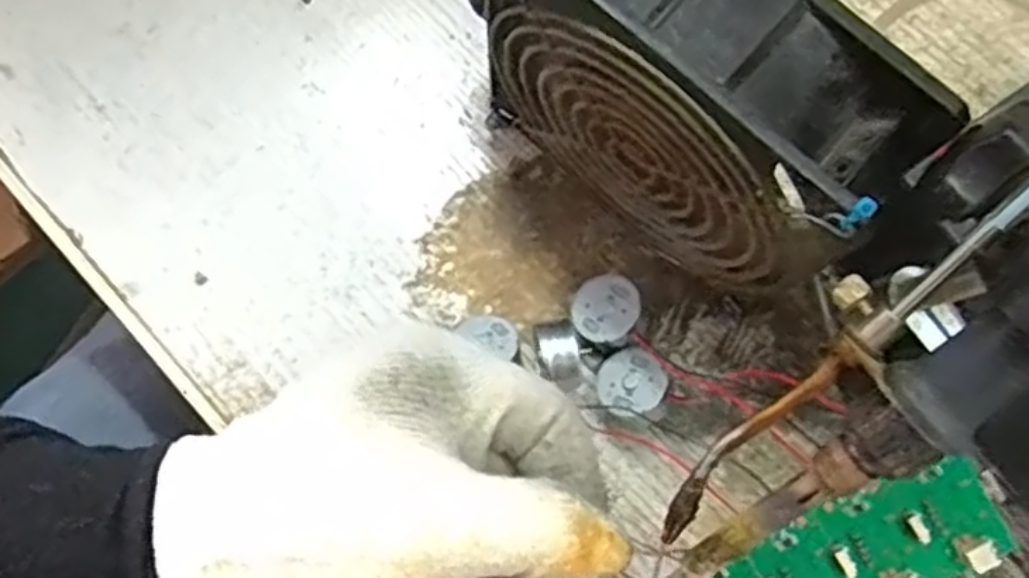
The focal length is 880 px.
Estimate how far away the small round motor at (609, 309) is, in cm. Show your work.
Edges: (609, 273), (609, 344)
Physical size ≈ 2.5 cm
Apparent size = 344 - 273 = 71 px
Distance from the camera = focal length · physical size / apparent size = 880 · 2.5 / 71 = 31.0 cm
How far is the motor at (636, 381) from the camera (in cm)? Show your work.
Edges: (595, 381), (669, 381)
Physical size ≈ 2.5 cm
Apparent size = 669 - 595 = 74 px
Distance from the camera = focal length · physical size / apparent size = 880 · 2.5 / 74 = 29.7 cm
